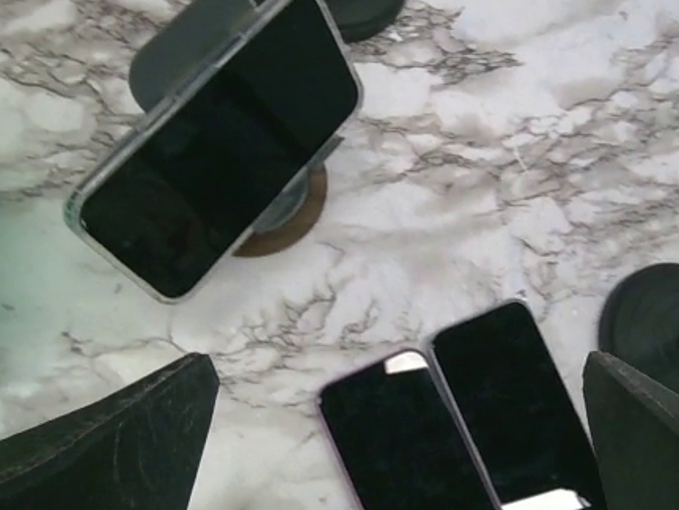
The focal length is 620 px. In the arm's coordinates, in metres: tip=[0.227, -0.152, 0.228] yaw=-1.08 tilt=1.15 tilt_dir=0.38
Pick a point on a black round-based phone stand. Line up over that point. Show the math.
Black round-based phone stand: pixel (668, 298)
Where the gripper would land: (325, 418)
Error right in the image ≈ 0.220 m
Error up in the image ≈ 0.078 m
Image right, in the arm's axes = (cos(yaw), sin(yaw)) = (cos(-1.08), sin(-1.08)) = (0.471, -0.882)
Image up, in the arm's axes = (-sin(yaw), cos(yaw)) = (0.882, 0.471)
Move = error right · image right + error up · image up = 0.220 · (0.471, -0.882) + 0.078 · (0.882, 0.471) = (0.172, -0.157) m
Goal = tip + move = (0.227, -0.152) + (0.172, -0.157) = (0.399, -0.309) m
Length of the move = √(0.172² + (-0.157)²) = 0.233 m
Already lined up (within 0.02 m)? 0.233 ≥ 0.02, so no
